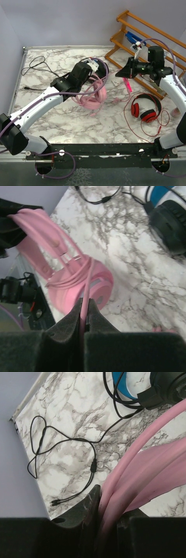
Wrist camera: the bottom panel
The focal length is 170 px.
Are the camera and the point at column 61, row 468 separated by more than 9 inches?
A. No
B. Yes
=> B
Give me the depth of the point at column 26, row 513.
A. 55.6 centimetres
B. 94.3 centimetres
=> A
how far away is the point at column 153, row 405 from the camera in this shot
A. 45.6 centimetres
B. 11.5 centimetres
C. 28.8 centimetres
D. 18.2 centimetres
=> C
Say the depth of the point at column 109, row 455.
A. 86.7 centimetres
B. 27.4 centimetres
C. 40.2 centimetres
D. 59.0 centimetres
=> C
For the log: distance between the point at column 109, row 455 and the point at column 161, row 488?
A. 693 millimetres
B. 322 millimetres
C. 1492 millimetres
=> B
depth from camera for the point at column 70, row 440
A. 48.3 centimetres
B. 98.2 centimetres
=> A
